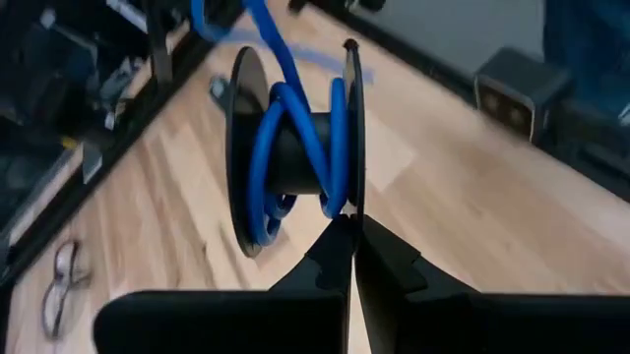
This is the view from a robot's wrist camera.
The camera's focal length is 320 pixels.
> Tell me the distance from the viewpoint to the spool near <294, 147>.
0.105 meters.
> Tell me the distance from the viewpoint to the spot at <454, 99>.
0.259 meters.
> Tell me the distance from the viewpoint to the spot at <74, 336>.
0.430 meters.
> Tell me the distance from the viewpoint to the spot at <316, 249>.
0.078 meters.
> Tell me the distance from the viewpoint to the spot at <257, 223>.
0.104 meters.
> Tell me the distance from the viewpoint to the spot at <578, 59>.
0.561 meters.
